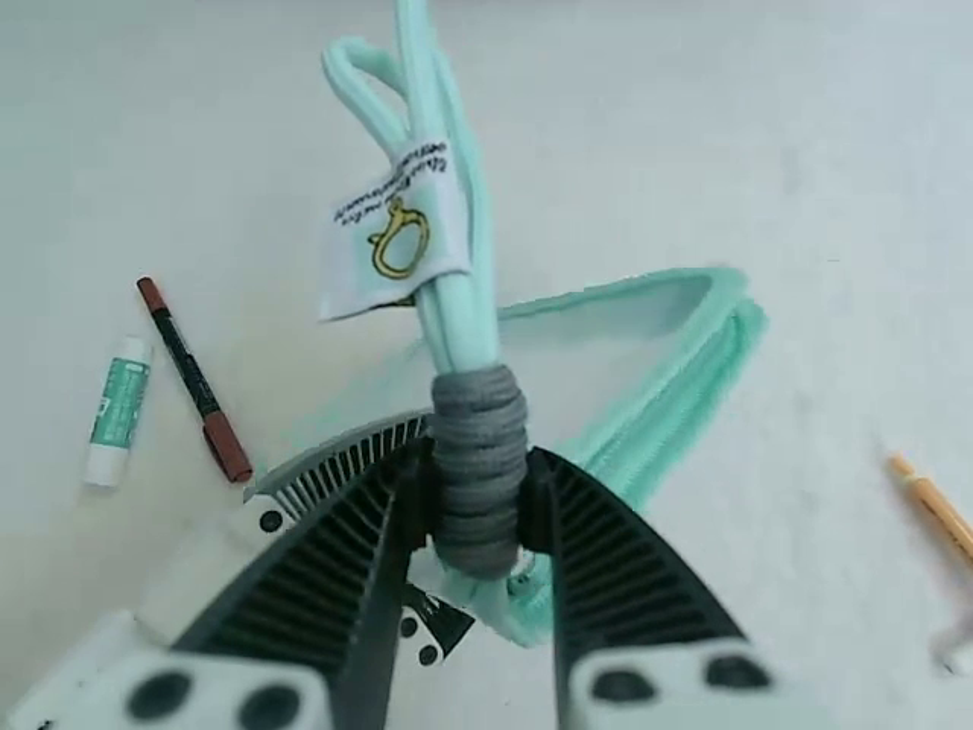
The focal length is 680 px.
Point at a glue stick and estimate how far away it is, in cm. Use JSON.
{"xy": [116, 408], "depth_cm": 35.4}
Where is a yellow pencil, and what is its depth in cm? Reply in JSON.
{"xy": [931, 516], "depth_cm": 31.0}
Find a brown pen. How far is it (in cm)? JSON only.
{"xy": [190, 373], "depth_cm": 36.2}
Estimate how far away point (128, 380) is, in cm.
35.8
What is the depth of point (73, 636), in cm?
34.2
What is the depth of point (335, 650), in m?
0.084
